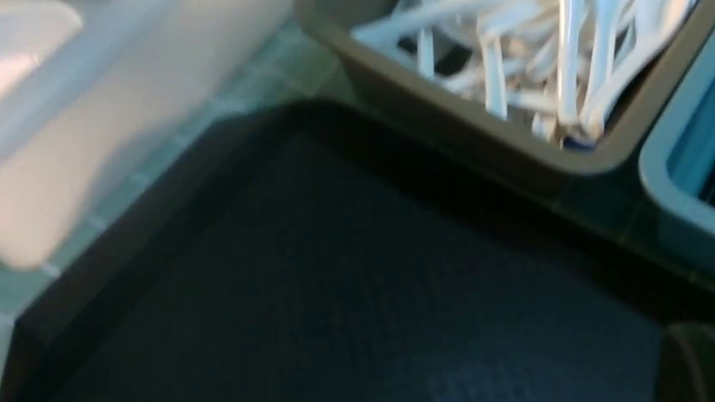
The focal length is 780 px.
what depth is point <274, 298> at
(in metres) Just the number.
0.490
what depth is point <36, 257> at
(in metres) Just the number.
0.501
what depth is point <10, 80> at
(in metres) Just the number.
0.559
